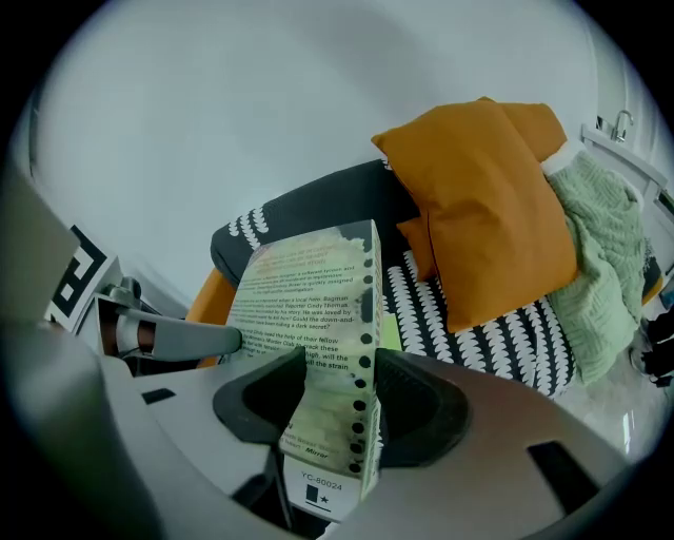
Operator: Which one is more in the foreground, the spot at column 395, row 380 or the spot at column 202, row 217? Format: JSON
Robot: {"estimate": "spot at column 395, row 380"}
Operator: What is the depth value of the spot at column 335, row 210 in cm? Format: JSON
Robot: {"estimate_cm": 47.3}
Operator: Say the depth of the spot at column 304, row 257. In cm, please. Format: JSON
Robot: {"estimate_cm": 13.5}
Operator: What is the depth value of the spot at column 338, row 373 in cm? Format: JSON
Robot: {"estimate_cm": 9.5}
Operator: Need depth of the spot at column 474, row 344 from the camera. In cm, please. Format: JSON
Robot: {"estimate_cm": 26.8}
